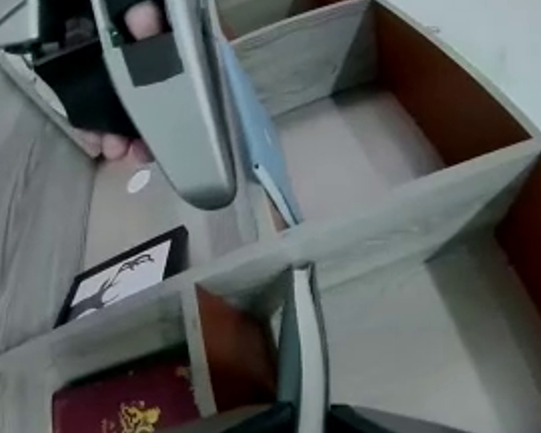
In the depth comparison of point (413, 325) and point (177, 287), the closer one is point (177, 287).
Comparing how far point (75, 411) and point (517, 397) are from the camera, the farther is point (75, 411).
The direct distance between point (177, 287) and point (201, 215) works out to 22 cm.
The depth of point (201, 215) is 42 cm.
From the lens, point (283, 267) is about 22 cm away.
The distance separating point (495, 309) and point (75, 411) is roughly 46 cm.
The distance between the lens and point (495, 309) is 23 cm.
